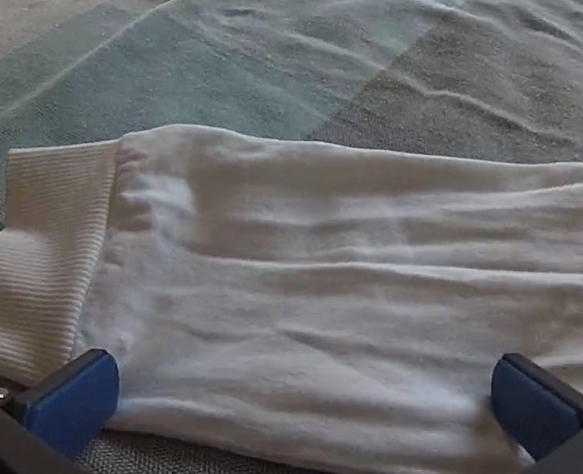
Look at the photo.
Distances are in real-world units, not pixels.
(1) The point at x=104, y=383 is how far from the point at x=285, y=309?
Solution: 57 mm
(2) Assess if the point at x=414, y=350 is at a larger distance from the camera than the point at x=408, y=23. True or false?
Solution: false
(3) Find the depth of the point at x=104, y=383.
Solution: 129 mm
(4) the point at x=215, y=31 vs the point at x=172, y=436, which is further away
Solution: the point at x=215, y=31
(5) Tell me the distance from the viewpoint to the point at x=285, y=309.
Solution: 164 mm
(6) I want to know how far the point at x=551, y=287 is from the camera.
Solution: 169 mm
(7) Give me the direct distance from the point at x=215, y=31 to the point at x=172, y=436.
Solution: 214 mm
